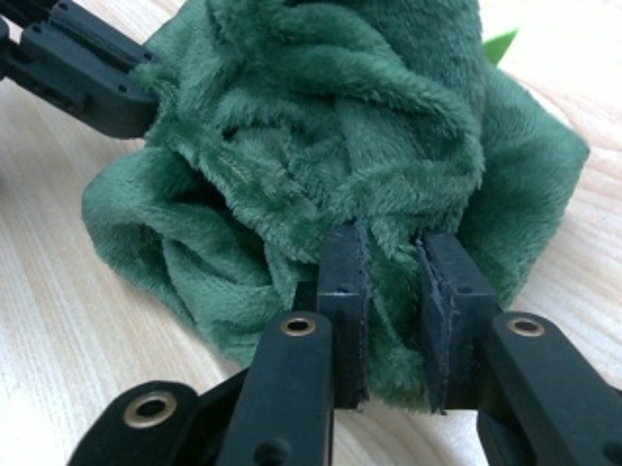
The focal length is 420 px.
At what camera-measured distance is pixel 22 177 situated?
8.45 inches

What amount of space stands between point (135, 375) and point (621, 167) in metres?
0.187

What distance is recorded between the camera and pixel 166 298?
14.8 cm

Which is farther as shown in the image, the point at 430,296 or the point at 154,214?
the point at 154,214

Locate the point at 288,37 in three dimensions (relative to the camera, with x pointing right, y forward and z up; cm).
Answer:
(-0.6, 11.6, 5.4)

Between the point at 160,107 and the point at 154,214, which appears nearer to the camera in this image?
the point at 154,214

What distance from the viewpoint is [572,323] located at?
121 mm

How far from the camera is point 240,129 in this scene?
106 mm

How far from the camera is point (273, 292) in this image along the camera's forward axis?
101 mm

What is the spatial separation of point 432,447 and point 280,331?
0.073m

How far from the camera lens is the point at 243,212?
9.8 cm

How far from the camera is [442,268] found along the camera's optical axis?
0.078m

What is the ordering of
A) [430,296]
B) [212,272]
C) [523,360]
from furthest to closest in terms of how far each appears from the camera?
[212,272] → [430,296] → [523,360]

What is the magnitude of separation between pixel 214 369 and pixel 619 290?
0.131 meters

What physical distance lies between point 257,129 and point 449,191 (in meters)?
0.048

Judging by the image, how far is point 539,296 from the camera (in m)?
0.127

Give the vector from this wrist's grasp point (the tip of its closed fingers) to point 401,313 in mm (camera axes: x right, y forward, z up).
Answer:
(0, -23, -11)

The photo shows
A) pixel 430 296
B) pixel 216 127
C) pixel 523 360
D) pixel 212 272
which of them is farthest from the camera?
pixel 212 272

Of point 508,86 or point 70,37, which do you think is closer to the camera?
point 508,86

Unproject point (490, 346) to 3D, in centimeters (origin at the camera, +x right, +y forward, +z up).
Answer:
(2.9, 6.5, -1.8)

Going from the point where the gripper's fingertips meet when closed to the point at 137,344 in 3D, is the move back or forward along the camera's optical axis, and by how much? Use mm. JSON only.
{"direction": "forward", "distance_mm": 41}

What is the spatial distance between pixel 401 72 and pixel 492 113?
0.048 meters

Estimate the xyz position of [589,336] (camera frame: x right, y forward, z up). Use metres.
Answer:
(0.083, 0.117, -0.031)

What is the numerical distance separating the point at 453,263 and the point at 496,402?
0.026 metres

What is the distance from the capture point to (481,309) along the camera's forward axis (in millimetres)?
69

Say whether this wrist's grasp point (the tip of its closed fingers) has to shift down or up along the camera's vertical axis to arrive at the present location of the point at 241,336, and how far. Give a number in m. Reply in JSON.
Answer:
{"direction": "down", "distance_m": 0.020}

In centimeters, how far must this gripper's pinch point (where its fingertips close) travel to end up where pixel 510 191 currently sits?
4.4
